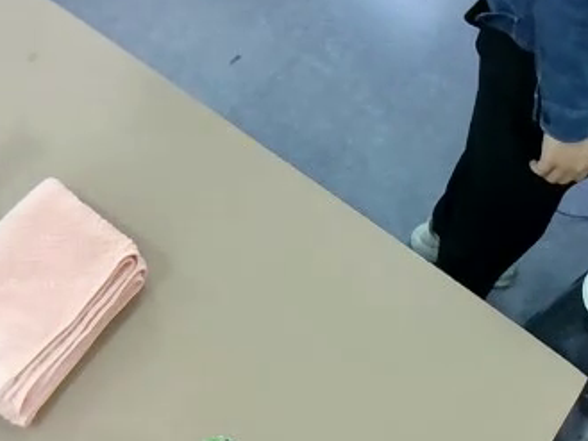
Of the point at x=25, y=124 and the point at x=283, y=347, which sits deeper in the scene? the point at x=25, y=124
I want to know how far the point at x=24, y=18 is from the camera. 102.5 centimetres
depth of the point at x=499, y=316 76.5 centimetres
